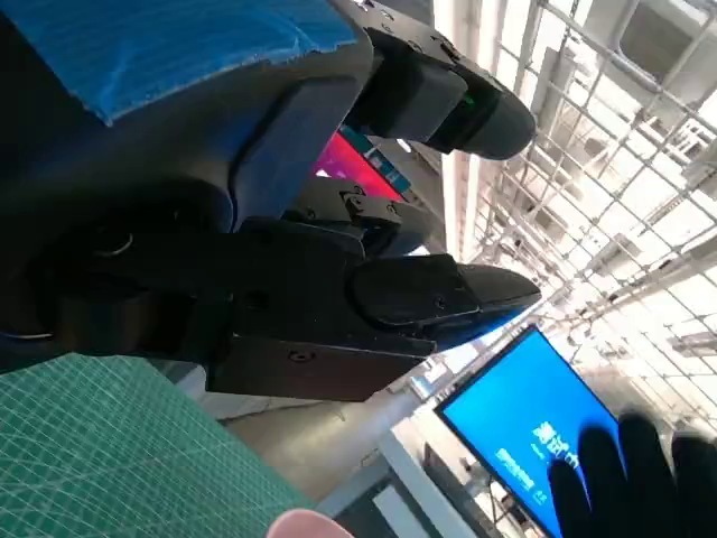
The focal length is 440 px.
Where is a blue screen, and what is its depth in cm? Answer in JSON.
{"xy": [527, 430], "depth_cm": 109.1}
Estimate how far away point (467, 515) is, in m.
1.061
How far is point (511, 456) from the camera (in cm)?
110.3
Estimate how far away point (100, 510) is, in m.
0.271
